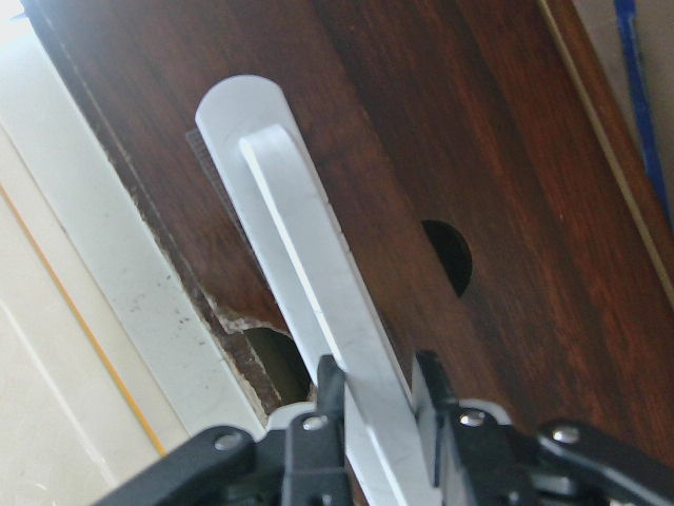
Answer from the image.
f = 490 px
(1) what depth is the spot at pixel column 634, row 213 at
Tell me briefly.
Solution: It's 22.8 cm away.
(2) Farther one, the spot at pixel column 402, row 99 or the spot at pixel column 324, row 142? Tell me briefly.
Solution: Farther: the spot at pixel column 402, row 99
(3) What's the camera's distance to the spot at pixel column 134, row 455? Tell me briefly.
Solution: It's roughly 19.6 cm from the lens.
(4) Between the spot at pixel column 617, row 365 and the spot at pixel column 555, row 276, what's the distance? Tell me briefly.
Solution: Looks like 5.4 cm.
(5) How much distance separates the camera from the spot at pixel column 45, row 163? Tell me briefly.
Solution: Looks like 18.4 cm.
(6) The spot at pixel column 555, row 276 — depth? Tell me briefly.
Solution: The camera is 22.3 cm from the spot at pixel column 555, row 276.
(7) Let me know the depth of the spot at pixel column 617, row 365. Tell me briefly.
Solution: Its depth is about 23.1 cm.
